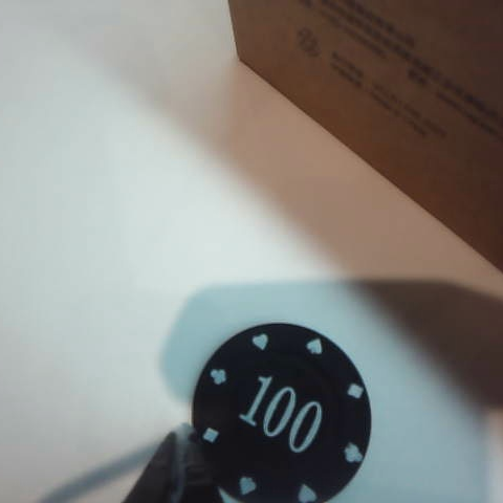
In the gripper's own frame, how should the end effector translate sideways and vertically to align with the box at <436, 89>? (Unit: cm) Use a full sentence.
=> The in-plane displacement from the gripper axis to the box at <436, 89> amounts to 4 cm to the right and 6 cm up.
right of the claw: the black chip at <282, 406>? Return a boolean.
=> true
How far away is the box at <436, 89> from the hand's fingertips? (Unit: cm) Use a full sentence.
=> The gap from the gripper tips to the box at <436, 89> is around 8 cm.
